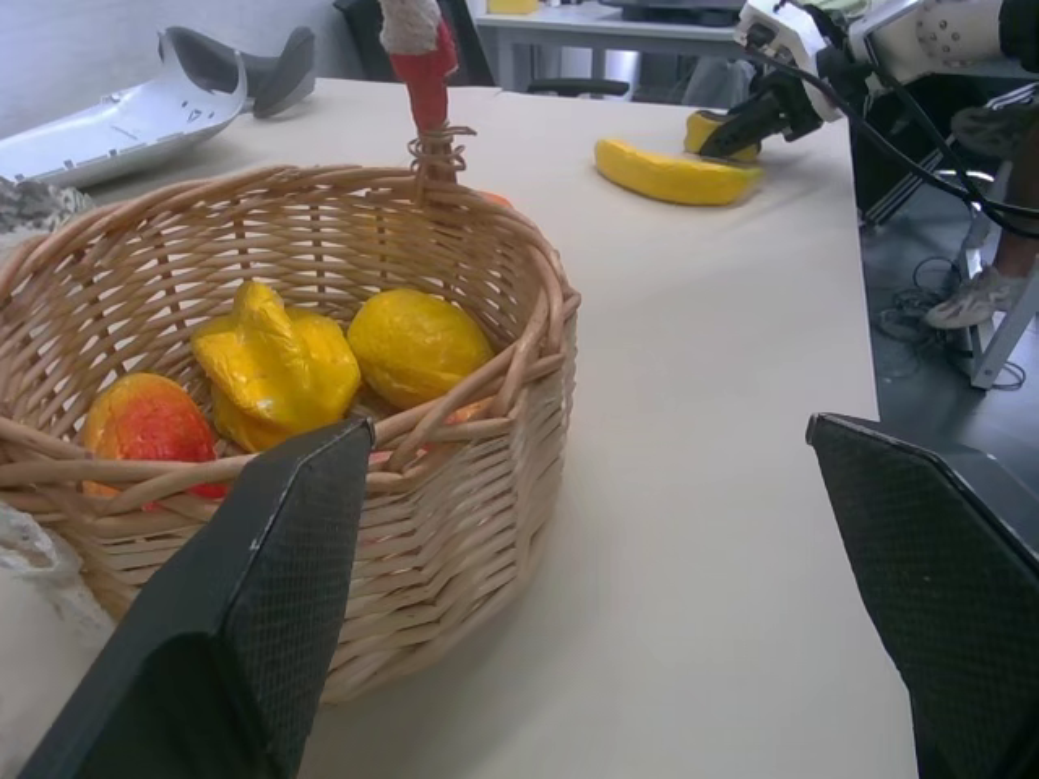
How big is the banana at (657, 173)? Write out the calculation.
Real size: about 13.5 cm
Edge pixels: (595, 161), (747, 191)
Apparent size = sqrt((747 - 595)^2 + (191 - 161)^2) = 155 px
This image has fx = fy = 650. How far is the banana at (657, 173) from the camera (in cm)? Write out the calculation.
Distance from the camera = focal length * real size / apparent size = 650 * 13.5 / 155 = 56.6 cm
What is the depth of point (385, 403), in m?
0.30
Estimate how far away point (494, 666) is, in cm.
21.2
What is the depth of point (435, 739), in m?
0.19
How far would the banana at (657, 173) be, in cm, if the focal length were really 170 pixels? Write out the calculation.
Distance from the camera = focal length * real size / apparent size = 170 * 13.5 / 155 = 14.8 cm
